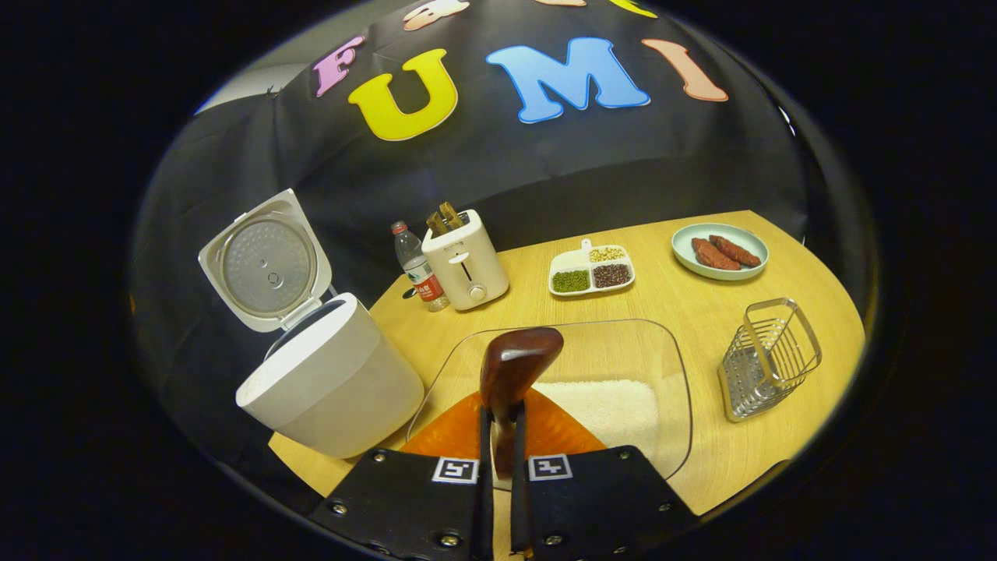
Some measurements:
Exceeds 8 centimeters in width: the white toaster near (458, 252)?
yep
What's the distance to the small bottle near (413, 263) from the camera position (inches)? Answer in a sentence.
The z-distance from the camera to the small bottle near (413, 263) is 18.6 inches.
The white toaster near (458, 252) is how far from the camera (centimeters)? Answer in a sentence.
The white toaster near (458, 252) lies at roughly 42.4 centimeters from the camera.
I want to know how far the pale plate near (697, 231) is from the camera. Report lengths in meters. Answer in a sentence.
From the viewpoint of this photo, the pale plate near (697, 231) is 0.389 meters away.
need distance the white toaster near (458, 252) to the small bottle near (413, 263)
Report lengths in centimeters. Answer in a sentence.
The estimated distance from the small bottle near (413, 263) to the white toaster near (458, 252) is 11.0 centimeters.
